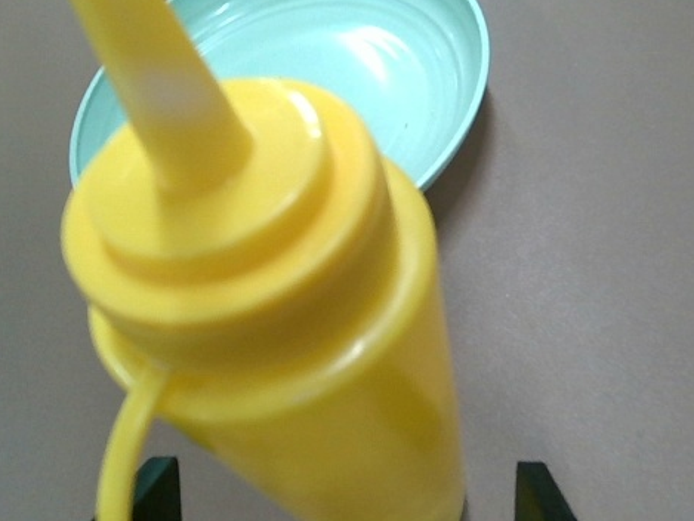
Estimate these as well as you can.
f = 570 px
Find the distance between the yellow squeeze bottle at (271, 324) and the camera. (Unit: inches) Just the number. 2.8
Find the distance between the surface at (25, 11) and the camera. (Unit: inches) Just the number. 15.9
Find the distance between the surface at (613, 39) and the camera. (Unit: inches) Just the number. 10.0
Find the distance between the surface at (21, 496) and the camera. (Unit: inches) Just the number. 9.0
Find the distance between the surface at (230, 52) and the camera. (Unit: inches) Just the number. 12.3
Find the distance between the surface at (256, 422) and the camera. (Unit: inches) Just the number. 3.1
